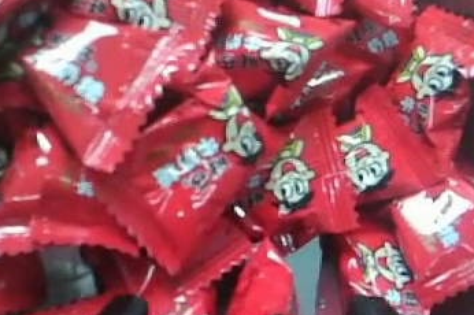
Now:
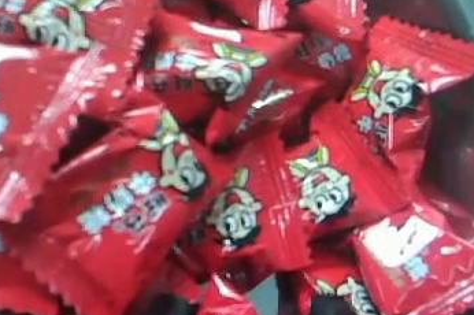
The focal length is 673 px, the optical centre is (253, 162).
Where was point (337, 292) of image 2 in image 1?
[375, 254]
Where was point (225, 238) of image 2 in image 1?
[281, 202]
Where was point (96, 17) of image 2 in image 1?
[176, 0]
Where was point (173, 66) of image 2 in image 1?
[241, 46]
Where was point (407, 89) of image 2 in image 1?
[448, 74]
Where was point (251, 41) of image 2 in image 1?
[309, 26]
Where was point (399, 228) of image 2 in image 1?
[434, 199]
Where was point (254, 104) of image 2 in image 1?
[309, 83]
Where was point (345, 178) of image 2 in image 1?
[385, 154]
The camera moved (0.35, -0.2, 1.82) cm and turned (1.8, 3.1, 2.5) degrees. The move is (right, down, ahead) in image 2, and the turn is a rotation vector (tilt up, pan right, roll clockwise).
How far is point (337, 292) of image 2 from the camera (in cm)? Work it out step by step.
Match in image 1: (375, 254)
Lens distortion: small
Corrected for the turn = (375, 254) rotated by (-1.8, -3.1, -2.5) degrees = (343, 270)
Disparity in y = 270 − 292 = -22 px
Pixels from centre = 270 − 162 = 108 px
Depth = (focal length × move down − pixels from centre × move ahead) ÷ disparity = (673 × (-0.2) − 108 × 1.82) ÷ (-22) = (-134.6 − 196.56) ÷ (-22) = -331.16 ÷ (-22) = 15.1 cm
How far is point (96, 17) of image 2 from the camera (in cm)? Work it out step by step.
Match in image 1: (176, 0)
Lens distortion: small
Corrected for the turn = (176, 0) rotated by (-1.8, -3.1, -2.5) degrees = (133, 25)
Disparity in x = 133 − 96 = 37 px
Pixels from centre = 133 − 253 = -120 px
Depth = (focal length × move right − pixels from centre × move ahead) ÷ disparity = (673 × 0.35 − (-120) × 1.82) ÷ 37 = (235.55 − (-218.4)) ÷ 37 = 453.95 ÷ 37 = 12.3 cm
